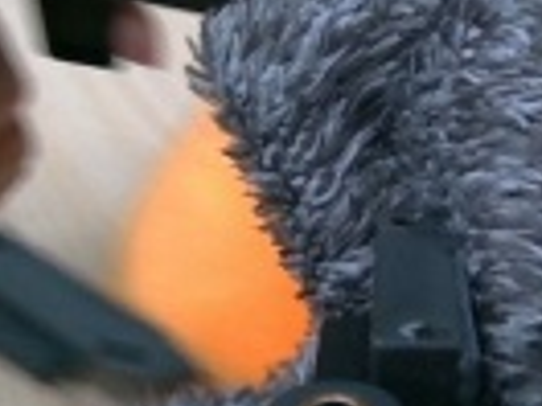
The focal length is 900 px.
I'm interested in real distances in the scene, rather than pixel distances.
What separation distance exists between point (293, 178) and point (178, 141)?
257 millimetres

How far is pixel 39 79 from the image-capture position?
404 millimetres

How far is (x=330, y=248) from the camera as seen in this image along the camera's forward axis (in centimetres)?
9.6

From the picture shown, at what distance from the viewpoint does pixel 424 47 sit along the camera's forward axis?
0.101m

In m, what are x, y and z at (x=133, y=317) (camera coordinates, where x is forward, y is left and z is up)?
(0.137, 0.020, -0.017)

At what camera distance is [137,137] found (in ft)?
1.173

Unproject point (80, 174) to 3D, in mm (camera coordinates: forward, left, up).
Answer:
(346, 69, 11)

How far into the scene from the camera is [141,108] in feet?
1.219

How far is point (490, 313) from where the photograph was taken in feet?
0.267

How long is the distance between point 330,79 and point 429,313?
3.6cm

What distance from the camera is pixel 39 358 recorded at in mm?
138

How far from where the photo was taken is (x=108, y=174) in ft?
1.123

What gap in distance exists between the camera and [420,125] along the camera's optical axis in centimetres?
9.6

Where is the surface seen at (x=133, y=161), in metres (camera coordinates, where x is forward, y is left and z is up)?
(0.345, 0.050, 0.015)
